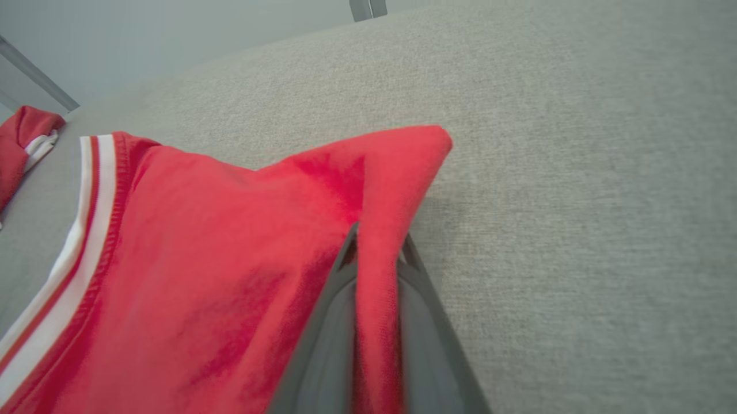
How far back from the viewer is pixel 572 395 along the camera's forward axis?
8.8cm

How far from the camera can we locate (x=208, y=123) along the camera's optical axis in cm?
23.1

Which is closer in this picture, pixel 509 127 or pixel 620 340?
pixel 620 340

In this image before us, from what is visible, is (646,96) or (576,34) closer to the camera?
(646,96)

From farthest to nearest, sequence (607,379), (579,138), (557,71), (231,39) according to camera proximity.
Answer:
1. (231,39)
2. (557,71)
3. (579,138)
4. (607,379)

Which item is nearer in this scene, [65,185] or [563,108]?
[563,108]

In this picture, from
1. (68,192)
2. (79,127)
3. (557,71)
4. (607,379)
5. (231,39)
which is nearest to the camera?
(607,379)

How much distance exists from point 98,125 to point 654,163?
489 millimetres

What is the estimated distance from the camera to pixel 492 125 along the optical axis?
0.151 meters

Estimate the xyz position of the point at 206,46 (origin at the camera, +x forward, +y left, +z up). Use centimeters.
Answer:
(62.9, 36.4, 36.0)

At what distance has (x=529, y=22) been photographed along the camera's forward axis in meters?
0.203

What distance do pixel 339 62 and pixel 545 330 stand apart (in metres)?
0.231

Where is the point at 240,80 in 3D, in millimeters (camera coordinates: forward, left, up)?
(270, 122, 121)

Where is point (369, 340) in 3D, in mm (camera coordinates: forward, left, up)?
(72, 0, -34)

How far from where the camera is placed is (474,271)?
114 mm

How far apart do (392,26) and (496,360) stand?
27.1cm

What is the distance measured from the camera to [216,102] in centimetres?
25.2

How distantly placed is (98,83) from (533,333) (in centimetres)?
106.4

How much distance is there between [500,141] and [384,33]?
6.59 inches

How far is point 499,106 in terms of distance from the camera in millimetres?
158

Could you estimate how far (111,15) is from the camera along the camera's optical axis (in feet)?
1.923

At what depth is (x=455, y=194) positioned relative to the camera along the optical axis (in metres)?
0.134

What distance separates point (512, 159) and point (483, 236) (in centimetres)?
4.4
